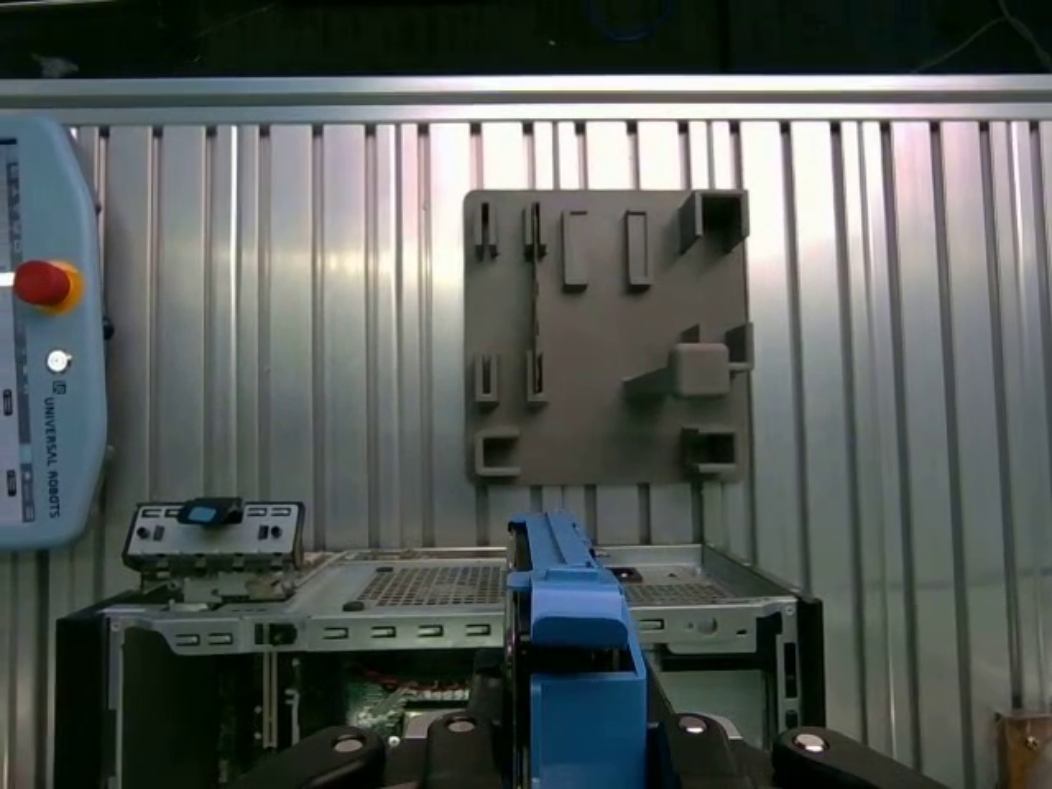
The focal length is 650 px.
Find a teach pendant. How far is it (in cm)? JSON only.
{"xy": [41, 327], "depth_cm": 42.9}
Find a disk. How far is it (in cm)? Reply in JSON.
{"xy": [571, 656], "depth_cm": 12.2}
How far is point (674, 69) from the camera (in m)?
1.321
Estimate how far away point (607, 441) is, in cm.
47.5
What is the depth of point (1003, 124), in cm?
50.4
